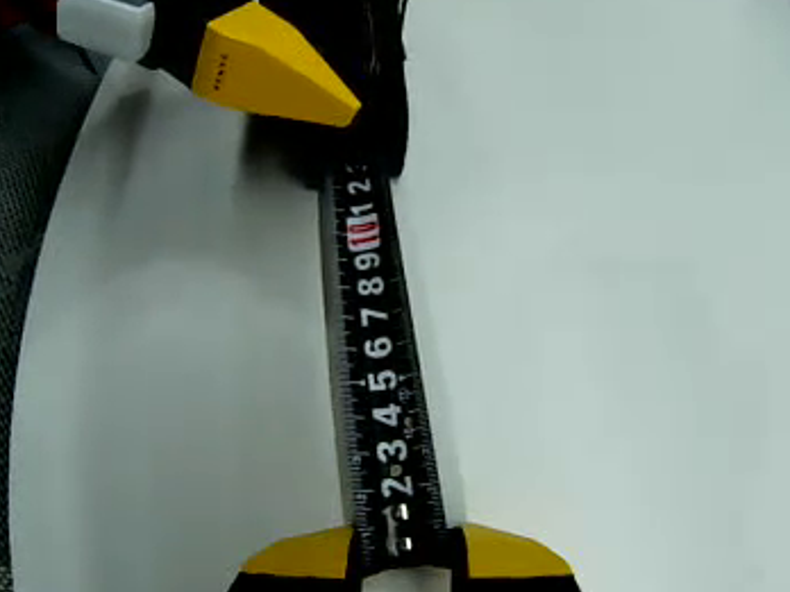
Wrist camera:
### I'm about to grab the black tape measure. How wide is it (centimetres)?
2.3 cm

